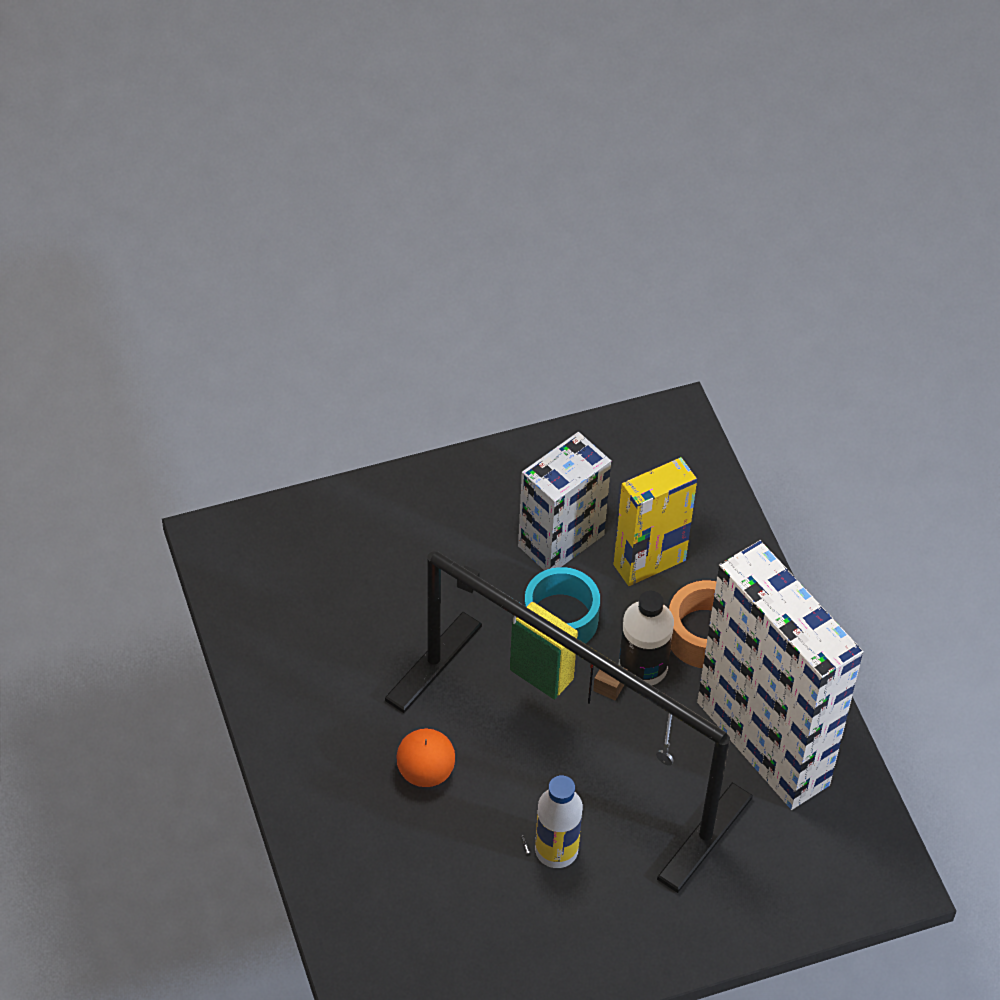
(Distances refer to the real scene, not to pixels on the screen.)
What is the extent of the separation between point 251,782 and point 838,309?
5.855 ft

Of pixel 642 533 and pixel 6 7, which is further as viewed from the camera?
pixel 6 7

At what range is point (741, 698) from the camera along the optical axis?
3.13 m

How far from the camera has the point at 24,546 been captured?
13.887ft

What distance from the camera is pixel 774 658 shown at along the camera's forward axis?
118.17 inches

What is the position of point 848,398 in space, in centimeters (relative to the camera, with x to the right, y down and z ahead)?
(59.1, -17.2, 445.0)

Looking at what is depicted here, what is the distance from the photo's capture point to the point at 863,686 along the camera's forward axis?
13.495 ft

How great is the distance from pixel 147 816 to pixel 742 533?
1.09m

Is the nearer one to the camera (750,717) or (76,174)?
(750,717)

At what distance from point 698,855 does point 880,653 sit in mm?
1114

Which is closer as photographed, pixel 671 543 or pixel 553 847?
pixel 553 847

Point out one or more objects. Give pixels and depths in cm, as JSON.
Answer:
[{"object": "box", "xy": [777, 674], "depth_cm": 301.5}]

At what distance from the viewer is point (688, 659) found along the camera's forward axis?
3.28m

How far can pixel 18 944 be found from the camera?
12.536ft

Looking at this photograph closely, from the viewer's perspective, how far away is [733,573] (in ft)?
9.84

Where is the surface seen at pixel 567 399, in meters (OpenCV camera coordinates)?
(0.114, -0.170, 4.435)

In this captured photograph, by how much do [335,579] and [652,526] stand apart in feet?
1.36

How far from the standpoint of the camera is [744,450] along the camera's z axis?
4380 millimetres
